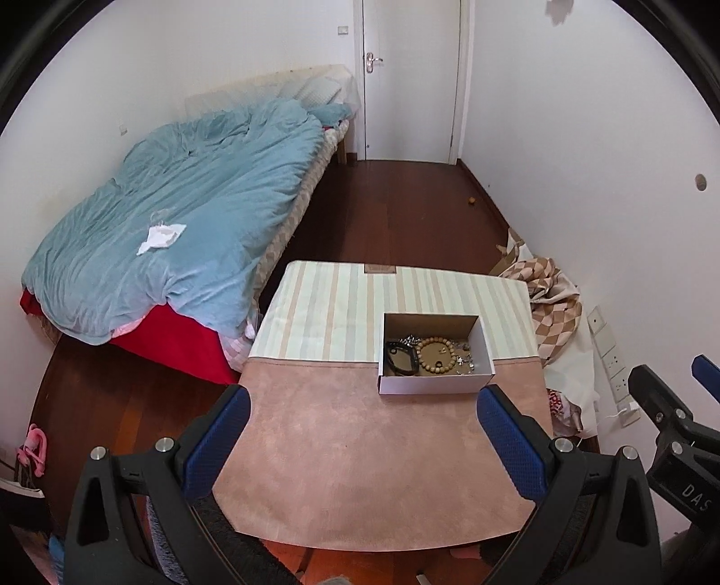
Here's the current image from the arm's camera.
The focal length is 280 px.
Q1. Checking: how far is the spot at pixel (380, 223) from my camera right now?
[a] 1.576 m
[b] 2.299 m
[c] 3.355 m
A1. a

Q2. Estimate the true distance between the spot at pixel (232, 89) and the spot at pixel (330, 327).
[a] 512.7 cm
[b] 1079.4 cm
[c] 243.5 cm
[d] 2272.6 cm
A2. c

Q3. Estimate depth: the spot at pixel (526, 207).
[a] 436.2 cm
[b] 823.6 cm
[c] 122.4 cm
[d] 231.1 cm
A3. c

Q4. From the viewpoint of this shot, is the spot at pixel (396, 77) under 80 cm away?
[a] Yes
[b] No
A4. b

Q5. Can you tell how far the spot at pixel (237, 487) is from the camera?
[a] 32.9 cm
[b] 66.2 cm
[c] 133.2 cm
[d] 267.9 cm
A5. a

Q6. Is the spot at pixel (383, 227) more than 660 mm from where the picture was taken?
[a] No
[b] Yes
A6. b

